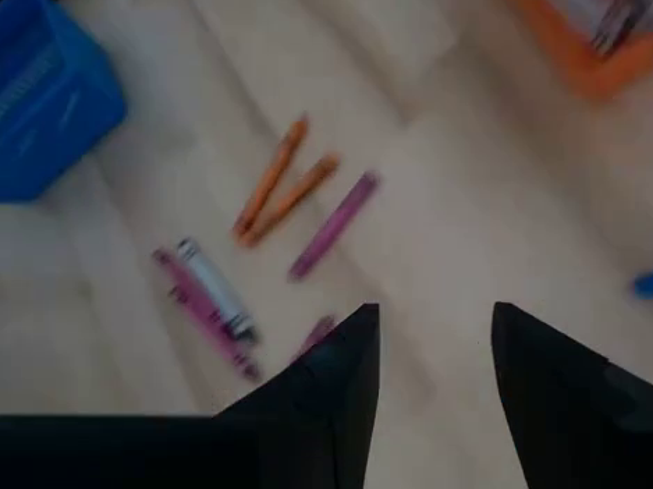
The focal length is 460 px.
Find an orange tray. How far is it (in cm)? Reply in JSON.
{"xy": [599, 77], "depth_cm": 21.2}
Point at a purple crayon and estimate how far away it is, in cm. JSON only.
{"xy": [323, 240], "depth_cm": 27.6}
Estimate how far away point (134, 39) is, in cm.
37.2
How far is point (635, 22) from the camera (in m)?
0.237
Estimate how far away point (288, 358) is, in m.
0.274
